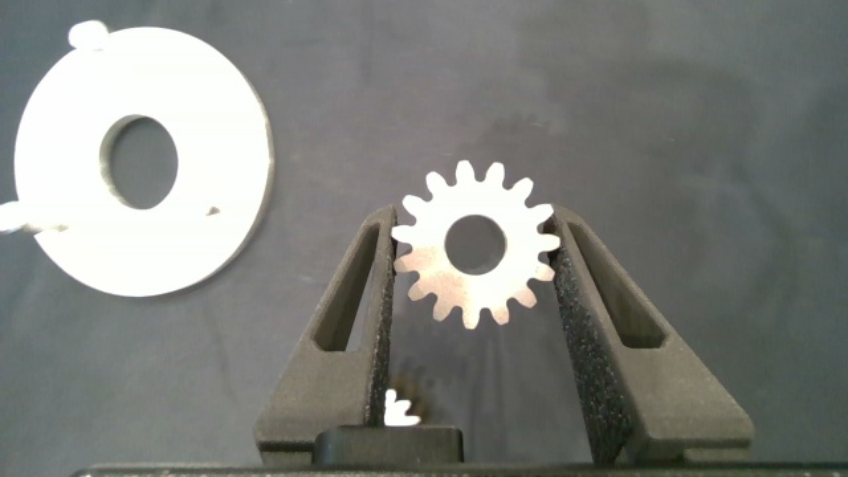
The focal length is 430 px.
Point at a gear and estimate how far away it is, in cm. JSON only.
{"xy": [472, 292], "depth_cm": 10.7}
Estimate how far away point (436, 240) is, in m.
0.107
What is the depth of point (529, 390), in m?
0.208
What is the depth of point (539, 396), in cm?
20.7
